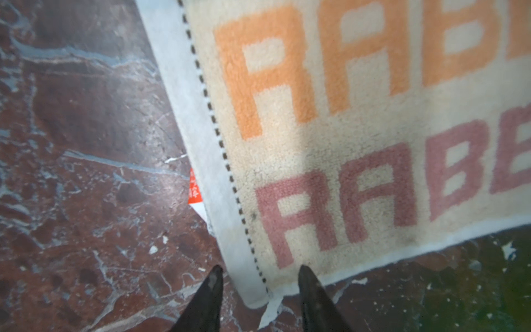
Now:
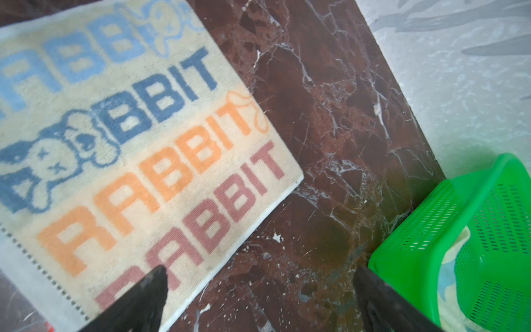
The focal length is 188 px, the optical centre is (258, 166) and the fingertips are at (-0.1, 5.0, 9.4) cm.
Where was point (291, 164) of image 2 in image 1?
out of view
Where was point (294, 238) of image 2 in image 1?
[528, 266]
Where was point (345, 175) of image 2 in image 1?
out of view
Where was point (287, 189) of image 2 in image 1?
out of view
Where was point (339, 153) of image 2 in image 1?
out of view
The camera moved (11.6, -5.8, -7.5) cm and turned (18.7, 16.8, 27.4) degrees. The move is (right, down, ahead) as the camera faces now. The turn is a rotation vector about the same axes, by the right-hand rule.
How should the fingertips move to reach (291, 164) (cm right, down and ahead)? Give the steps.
Match in image 1: out of view, so can't triangulate
Depth by eye ≈ 24.4 cm
Right of the camera ≈ 4.2 cm
Down from the camera ≈ -0.4 cm
From the fingertips = (right, down, depth) - fingertips = (4.2, -0.4, 24.4) - (-0.1, 5.0, 9.4) = (4.3, -5.4, 15.0) cm
Between the fingers? no
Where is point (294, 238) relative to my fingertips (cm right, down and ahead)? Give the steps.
Match in image 1: (528, 266)
Lens distortion: small
With the camera's turn undone = (528, 266) rotated by (-18.7, -16.8, -27.4) degrees = (446, 202)
Shift in x = 446 - 294 = 152 px
Pixels from centre = 446 - 258 = 188 px
Depth = (focal length · move right - pixels from centre · move ahead) / shift = (188 · 11.6 - 188 · (-7.5)) / 152 = (2180.8 - (-1410)) / 152 = 3590.8 / 152 = 23.6 cm
Right of the camera ≈ 4.5 cm
Down from the camera ≈ 8.4 cm
From the fingertips = (right, down, depth) - fingertips = (4.5, 8.4, 23.6) - (-0.1, 5.0, 9.4) = (4.6, 3.4, 14.2) cm
Between the fingers? no
